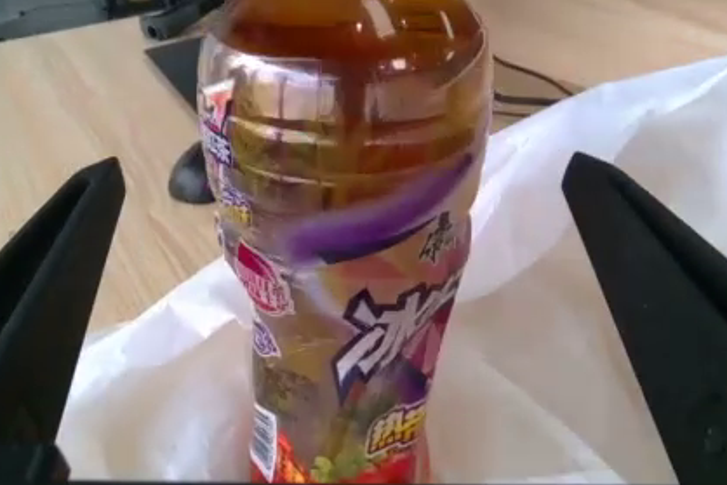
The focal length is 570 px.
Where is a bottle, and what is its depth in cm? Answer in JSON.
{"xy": [341, 200], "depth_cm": 10.1}
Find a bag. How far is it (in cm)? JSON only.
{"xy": [691, 200], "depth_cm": 21.1}
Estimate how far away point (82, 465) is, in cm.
19.5
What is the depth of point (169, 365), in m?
0.217
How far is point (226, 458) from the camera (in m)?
0.208
